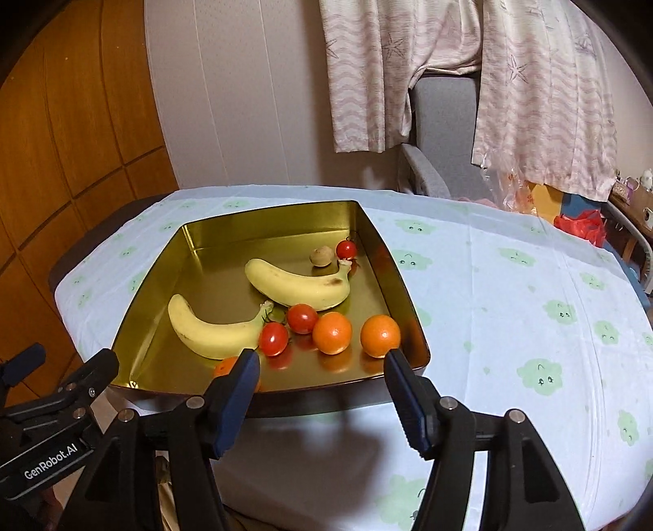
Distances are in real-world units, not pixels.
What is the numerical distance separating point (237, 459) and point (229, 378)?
121mm

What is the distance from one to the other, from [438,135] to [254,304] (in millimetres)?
950

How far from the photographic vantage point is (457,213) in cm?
42.4

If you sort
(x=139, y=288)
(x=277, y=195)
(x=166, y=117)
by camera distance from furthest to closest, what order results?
(x=166, y=117), (x=277, y=195), (x=139, y=288)

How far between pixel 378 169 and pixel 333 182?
261 millimetres

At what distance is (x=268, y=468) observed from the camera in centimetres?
13.6

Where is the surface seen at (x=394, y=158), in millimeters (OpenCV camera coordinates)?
(353, -559, 1185)

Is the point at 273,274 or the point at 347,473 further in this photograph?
the point at 273,274

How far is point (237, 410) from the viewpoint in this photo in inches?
3.03

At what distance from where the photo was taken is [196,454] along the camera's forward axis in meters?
0.046

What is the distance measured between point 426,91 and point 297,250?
35.59 inches

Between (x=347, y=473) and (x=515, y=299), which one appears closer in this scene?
(x=347, y=473)

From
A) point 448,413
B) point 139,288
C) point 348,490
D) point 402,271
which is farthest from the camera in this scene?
point 402,271

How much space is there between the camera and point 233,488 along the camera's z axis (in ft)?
0.393

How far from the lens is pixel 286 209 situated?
1.186 ft

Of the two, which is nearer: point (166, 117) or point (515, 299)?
point (515, 299)

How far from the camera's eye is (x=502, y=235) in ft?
1.180

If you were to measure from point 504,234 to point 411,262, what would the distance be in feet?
0.708

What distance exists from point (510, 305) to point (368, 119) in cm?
96.7

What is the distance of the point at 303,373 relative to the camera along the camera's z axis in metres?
0.203

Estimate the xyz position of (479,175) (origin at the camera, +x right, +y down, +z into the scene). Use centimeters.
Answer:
(62.8, -37.9, 84.5)

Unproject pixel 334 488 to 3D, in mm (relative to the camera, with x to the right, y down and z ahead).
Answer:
(7, 153, 123)

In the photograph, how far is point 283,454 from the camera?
14.5 centimetres
